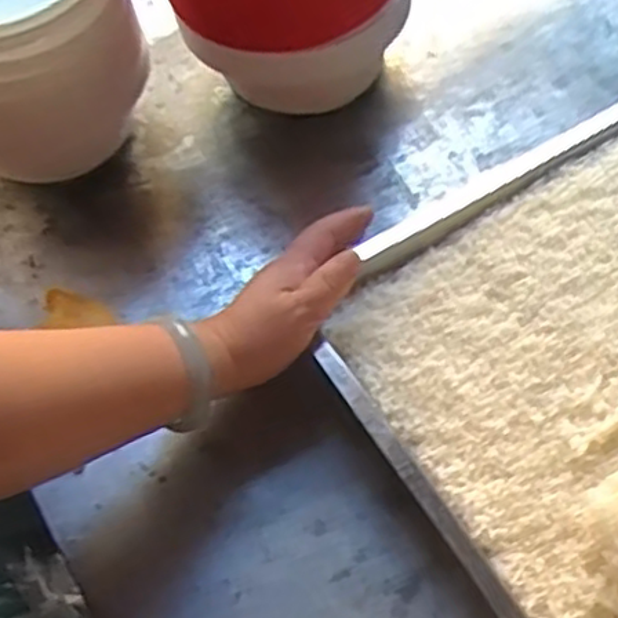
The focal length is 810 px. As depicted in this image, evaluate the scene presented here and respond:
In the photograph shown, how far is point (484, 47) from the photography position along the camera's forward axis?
2.224 feet

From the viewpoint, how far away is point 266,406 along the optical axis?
1.767ft

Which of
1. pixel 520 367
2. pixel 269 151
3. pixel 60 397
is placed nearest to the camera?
pixel 60 397

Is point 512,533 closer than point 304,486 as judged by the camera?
Yes

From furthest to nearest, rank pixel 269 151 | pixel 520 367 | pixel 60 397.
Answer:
1. pixel 269 151
2. pixel 520 367
3. pixel 60 397

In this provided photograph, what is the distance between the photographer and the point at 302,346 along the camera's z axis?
50.1 cm

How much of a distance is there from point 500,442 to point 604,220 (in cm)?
17.1

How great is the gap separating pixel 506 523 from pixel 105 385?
9.13 inches

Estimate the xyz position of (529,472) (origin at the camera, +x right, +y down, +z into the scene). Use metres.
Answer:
(0.130, 0.096, 0.457)

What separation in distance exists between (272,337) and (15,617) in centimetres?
44.1

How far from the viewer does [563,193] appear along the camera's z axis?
1.795 feet

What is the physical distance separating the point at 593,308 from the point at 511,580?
0.597 feet

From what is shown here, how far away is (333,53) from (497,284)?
7.53 inches

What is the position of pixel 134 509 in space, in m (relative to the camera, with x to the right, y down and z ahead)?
(-0.109, 0.128, 0.513)

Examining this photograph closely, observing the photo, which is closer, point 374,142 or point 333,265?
point 333,265

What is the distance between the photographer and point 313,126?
0.65 meters

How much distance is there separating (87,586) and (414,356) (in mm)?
245

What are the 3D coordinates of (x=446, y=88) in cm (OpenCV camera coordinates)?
(10.9, -16.3, 65.6)

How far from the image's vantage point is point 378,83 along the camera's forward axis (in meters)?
0.65

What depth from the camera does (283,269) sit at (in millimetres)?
516

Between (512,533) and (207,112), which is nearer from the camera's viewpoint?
(512,533)

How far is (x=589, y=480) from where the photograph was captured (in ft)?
1.48

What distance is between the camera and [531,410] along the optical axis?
0.48 metres
